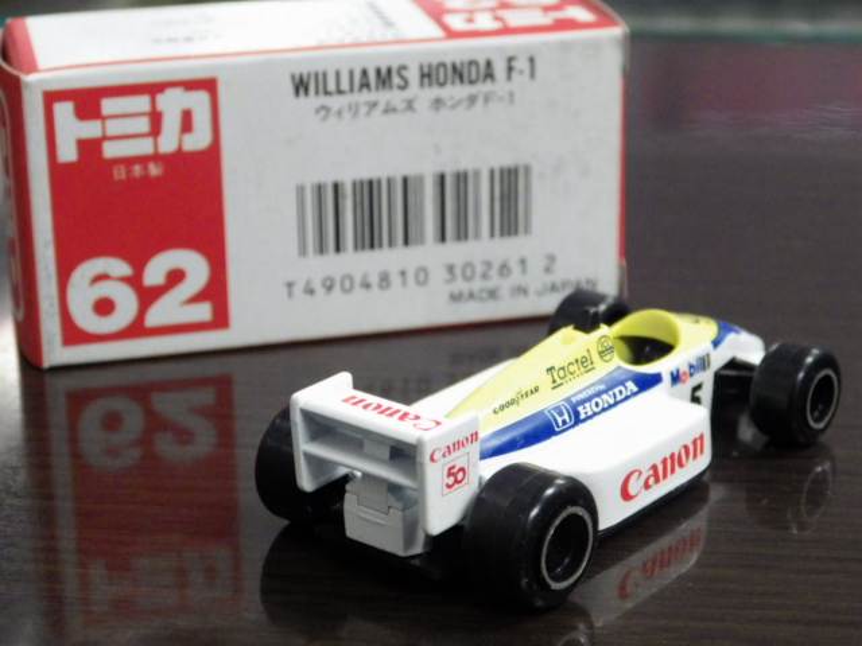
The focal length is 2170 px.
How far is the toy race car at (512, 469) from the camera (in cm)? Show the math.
Edges: (299, 524), (814, 348)
Real size: about 6.1 cm
Size in pixels = sqrt((814 - 299)^2 + (524 - 348)^2) = 544 px
Depth = focal length * real size / size in pixels = 2170 * 6.1 / 544 = 24.3 cm
